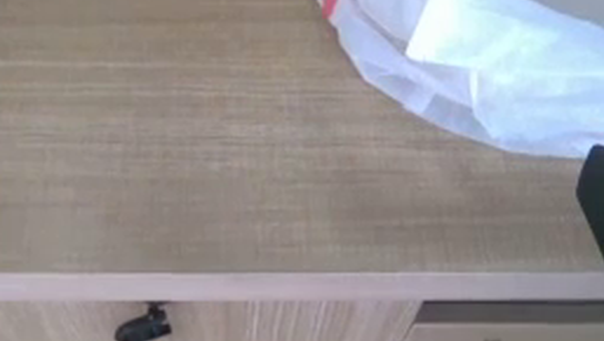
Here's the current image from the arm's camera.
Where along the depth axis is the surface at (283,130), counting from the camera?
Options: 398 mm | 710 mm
398 mm

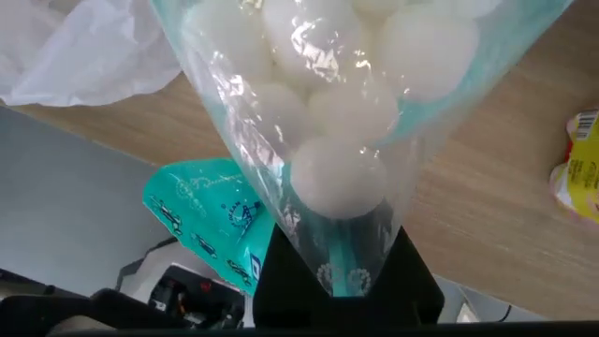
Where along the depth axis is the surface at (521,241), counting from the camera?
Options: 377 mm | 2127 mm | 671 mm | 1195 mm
377 mm

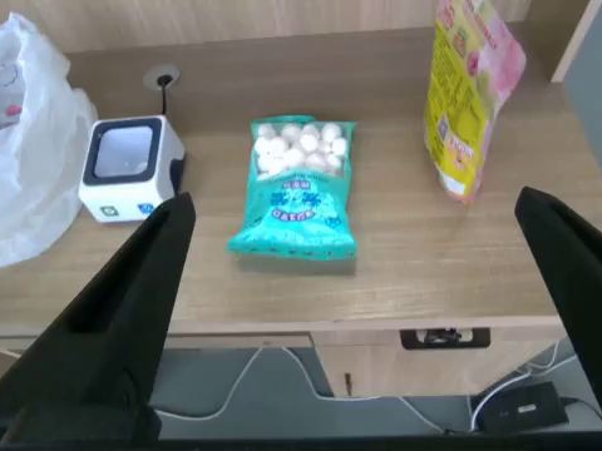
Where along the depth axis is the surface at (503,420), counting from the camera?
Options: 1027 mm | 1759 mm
1027 mm

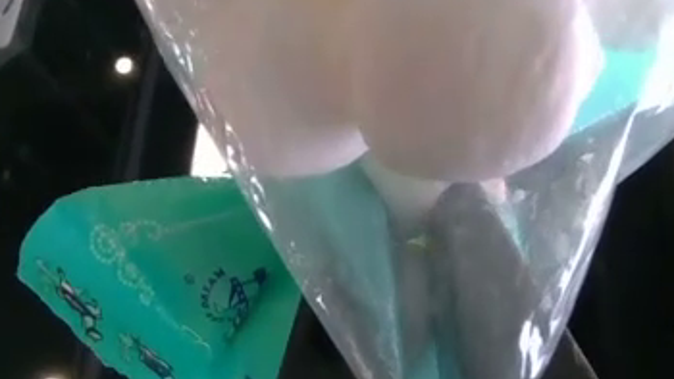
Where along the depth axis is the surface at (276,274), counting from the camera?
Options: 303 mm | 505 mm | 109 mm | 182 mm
109 mm

